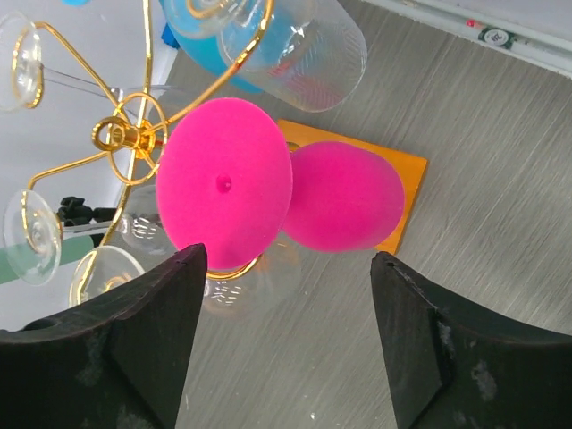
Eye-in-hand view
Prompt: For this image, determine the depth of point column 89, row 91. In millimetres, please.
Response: 617 millimetres.

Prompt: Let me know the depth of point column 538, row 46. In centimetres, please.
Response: 42.5 centimetres.

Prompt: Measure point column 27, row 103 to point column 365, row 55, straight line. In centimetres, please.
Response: 23.5 centimetres.

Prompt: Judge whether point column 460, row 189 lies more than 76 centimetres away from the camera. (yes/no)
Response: No.

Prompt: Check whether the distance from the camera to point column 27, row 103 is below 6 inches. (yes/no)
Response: No.

